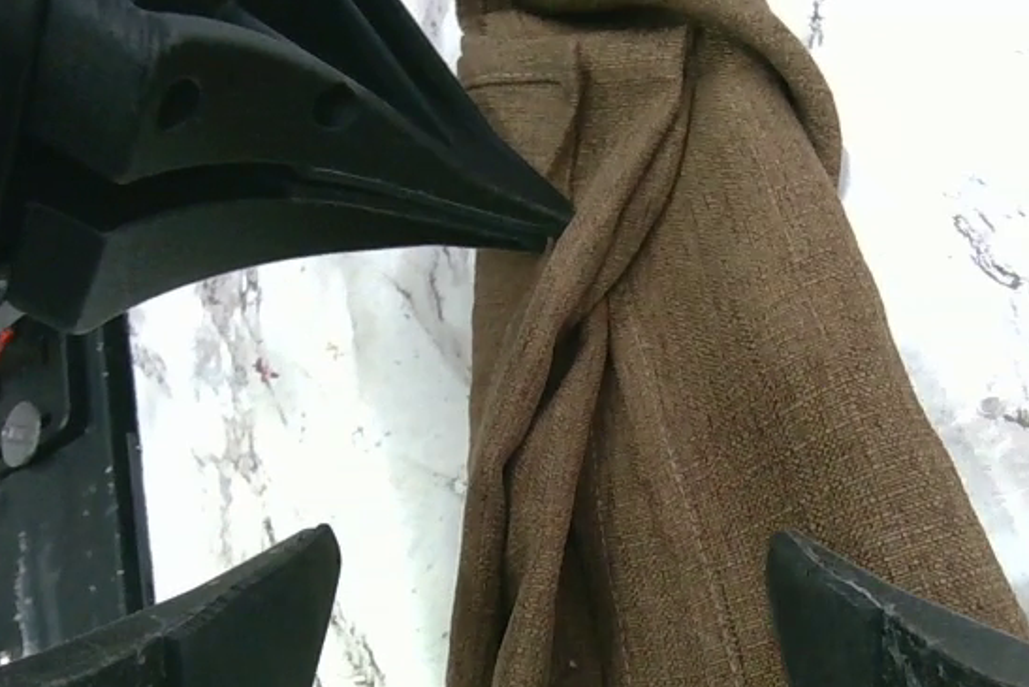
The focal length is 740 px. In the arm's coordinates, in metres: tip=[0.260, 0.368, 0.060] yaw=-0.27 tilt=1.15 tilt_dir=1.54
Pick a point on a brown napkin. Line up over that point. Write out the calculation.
Brown napkin: at (693, 392)
Where the gripper would land: (610, 559)
Gap right in the image ≈ 0.023 m
Gap up in the image ≈ 0.038 m
Image right, in the arm's axes = (cos(yaw), sin(yaw)) = (cos(-0.27), sin(-0.27)) = (0.964, -0.267)
Image up, in the arm's axes = (-sin(yaw), cos(yaw)) = (0.267, 0.964)
Move = gap right · image right + gap up · image up = 0.023 · (0.964, -0.267) + 0.038 · (0.267, 0.964) = (0.032, 0.030) m
Goal = tip + move = (0.260, 0.368) + (0.032, 0.030) = (0.292, 0.398) m
Distance to move = √(0.032² + 0.030²) = 0.044 m
Lined up already (within 0.02 m)? 0.044 ≥ 0.02, so no
